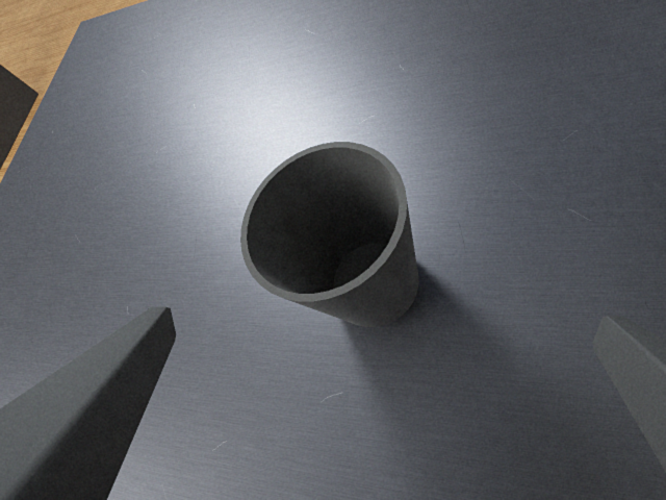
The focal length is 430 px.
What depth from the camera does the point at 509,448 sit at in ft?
0.607

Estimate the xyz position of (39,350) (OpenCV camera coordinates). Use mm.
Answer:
(-214, 73, 314)

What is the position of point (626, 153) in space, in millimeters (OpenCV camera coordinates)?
(148, -49, 218)

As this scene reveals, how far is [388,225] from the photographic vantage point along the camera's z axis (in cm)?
22.0

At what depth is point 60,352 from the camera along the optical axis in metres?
0.305

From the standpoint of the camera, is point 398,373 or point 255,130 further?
point 255,130

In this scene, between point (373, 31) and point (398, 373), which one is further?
point (373, 31)

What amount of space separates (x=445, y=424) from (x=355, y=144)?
13.2cm

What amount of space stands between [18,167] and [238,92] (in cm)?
25.5

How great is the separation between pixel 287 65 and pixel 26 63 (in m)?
2.527

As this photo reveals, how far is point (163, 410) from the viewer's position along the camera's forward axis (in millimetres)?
255

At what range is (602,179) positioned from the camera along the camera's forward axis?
21.7cm

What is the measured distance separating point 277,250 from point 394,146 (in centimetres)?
11.7

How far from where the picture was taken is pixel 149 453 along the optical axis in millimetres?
247

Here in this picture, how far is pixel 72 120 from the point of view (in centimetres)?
43.1

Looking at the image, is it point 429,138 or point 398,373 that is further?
point 429,138

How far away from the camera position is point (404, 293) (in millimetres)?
201
